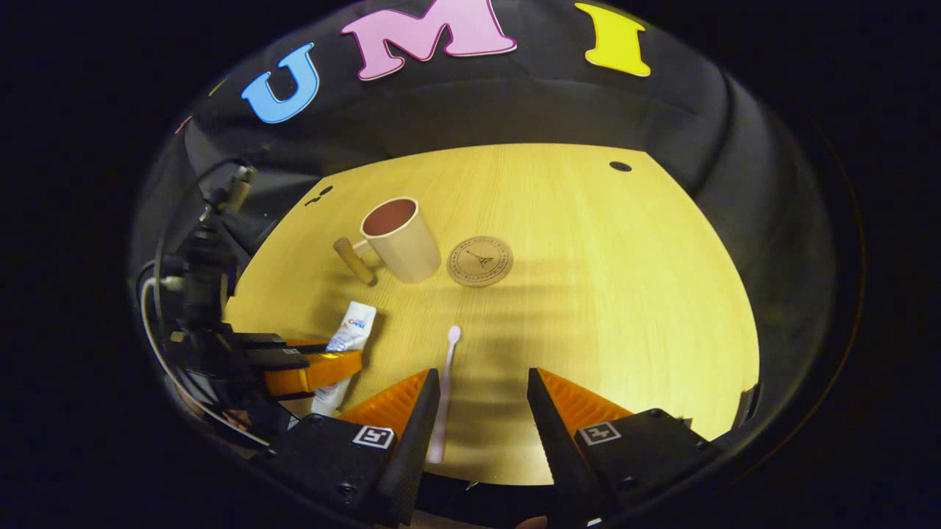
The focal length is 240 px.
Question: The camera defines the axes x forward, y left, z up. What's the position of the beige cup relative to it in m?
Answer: [0.283, 0.077, 0.017]

